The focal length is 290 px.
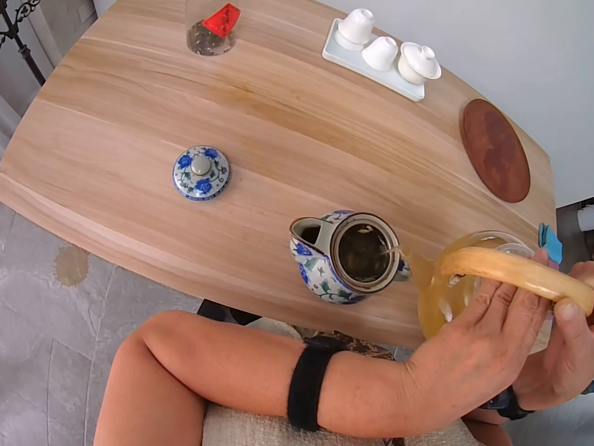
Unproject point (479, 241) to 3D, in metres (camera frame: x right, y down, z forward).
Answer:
(0.170, 0.018, 0.230)

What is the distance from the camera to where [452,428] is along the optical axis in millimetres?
183

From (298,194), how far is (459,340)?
27.4cm

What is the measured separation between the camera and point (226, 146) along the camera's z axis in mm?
367

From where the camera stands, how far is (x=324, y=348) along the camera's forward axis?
182mm

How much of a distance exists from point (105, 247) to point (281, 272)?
22.5 cm

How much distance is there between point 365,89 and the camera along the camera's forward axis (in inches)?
17.76

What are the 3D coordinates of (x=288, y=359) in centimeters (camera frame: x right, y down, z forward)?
(-0.7, 9.5, 18.4)

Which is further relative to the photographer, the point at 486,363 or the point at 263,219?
the point at 263,219

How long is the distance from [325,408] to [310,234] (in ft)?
0.573

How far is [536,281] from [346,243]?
0.213 meters

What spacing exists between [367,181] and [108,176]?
361 millimetres

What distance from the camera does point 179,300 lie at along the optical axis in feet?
3.094

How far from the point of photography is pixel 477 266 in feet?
0.505

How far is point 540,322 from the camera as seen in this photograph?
0.467 ft

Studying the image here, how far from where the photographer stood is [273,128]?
1.278 feet

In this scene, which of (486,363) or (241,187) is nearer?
(486,363)

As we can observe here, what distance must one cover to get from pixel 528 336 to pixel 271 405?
0.186m

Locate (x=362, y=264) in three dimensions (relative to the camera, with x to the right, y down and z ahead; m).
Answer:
(0.072, 0.046, 0.312)

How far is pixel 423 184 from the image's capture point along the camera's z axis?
44.2cm
